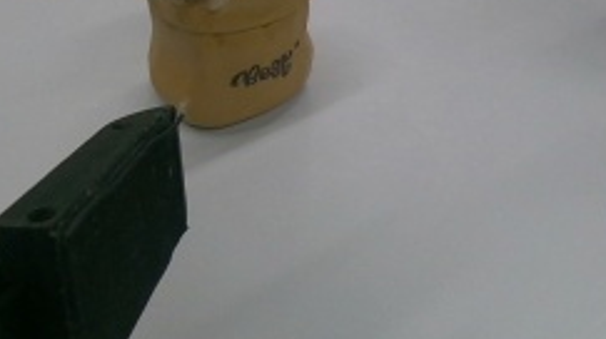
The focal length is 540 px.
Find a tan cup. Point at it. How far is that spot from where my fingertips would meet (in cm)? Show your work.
Where the fingertips would meet: pixel (391, 138), depth ≈ 11.4 cm
Tan cup: pixel (233, 28), depth ≈ 24.0 cm
Ahead = object depth - fingertip depth = 24.0 - 11.4 = 12.6 cm
Right of the fingertips ≈ -5.9 cm
Down from the fingertips ≈ -4.0 cm
Straight-line distance = sqrt(ahead^2 + right^2 + down^2) = sqrt(12.6^2 + (-5.9)^2 + (-4.0)^2) = 14.5 cm
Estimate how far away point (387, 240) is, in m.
0.237
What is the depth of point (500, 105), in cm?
30.7
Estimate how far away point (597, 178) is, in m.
0.271
